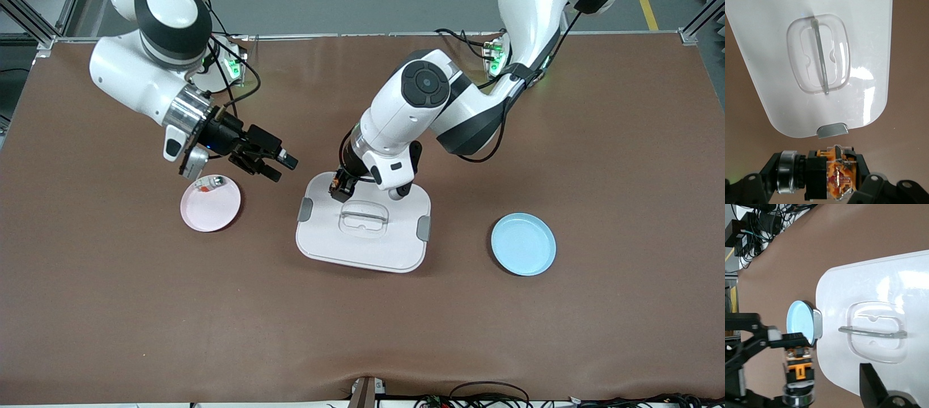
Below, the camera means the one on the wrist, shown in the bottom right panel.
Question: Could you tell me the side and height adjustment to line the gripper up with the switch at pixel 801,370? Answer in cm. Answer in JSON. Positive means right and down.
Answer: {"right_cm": 1, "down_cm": 4}

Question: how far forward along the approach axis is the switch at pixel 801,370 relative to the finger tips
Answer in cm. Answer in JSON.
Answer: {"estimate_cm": 7}

